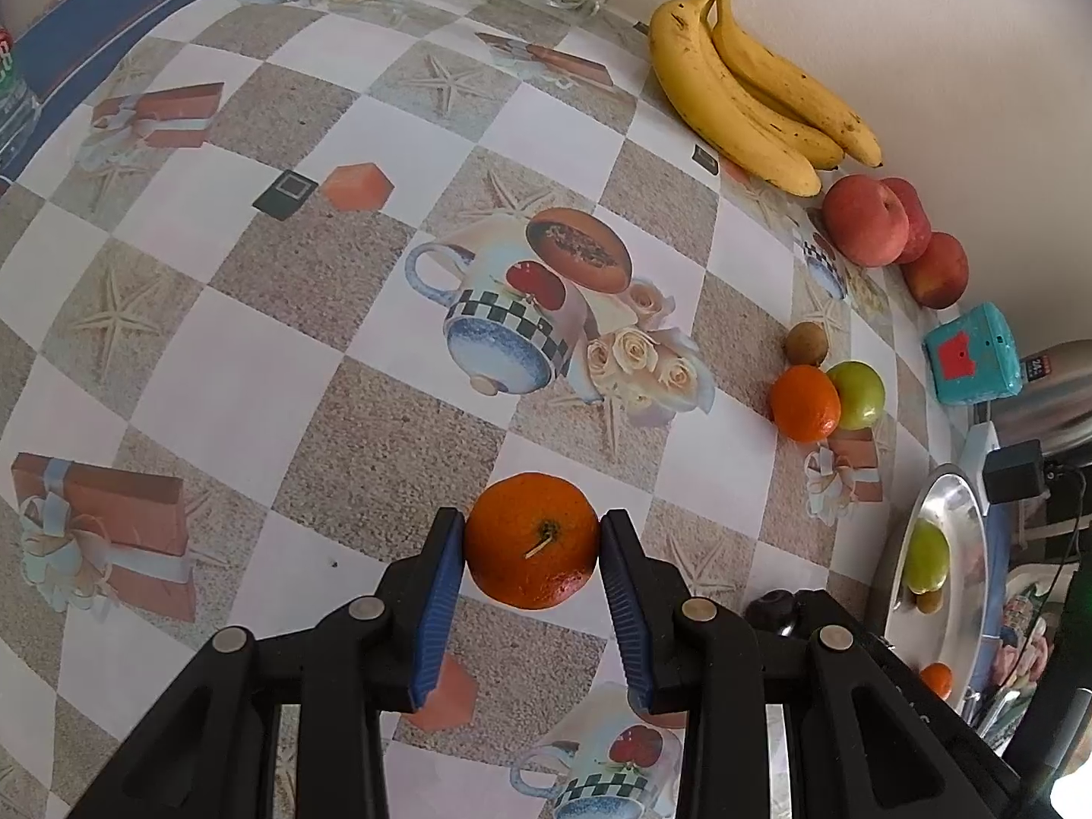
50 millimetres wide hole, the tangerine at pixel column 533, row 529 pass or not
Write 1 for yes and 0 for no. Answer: 1
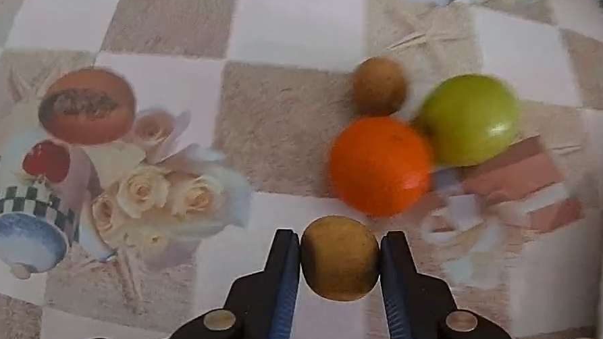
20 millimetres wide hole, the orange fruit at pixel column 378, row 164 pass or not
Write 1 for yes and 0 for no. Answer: 0
